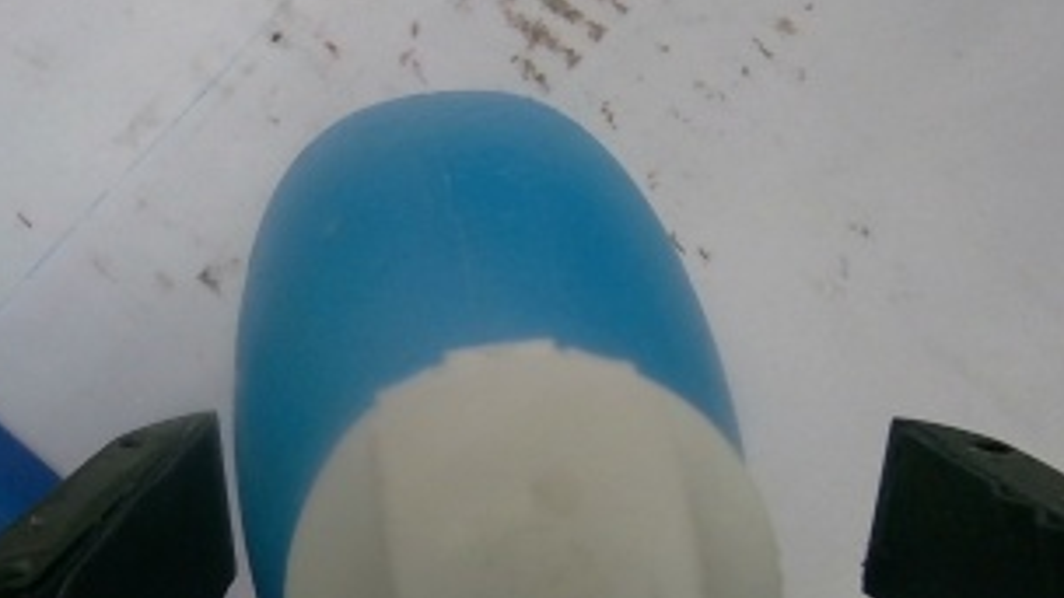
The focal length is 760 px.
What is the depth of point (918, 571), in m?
0.085
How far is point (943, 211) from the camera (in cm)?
24.0
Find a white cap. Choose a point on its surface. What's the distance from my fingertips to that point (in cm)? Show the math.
Where the fingertips would meet: pixel (542, 443), depth ~ 11.2 cm
White cap: pixel (537, 582), depth ~ 4.2 cm
Forward = object depth - fingertip depth = 4.2 - 11.2 = -7.0 cm
Right of the fingertips ~ -0.7 cm
Down from the fingertips ~ 0.3 cm
Straight-line distance = sqrt(forward**2 + right**2 + down**2) = sqrt((-7.0)**2 + (-0.7)**2 + 0.3**2) = 7.0 cm
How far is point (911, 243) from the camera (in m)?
0.240
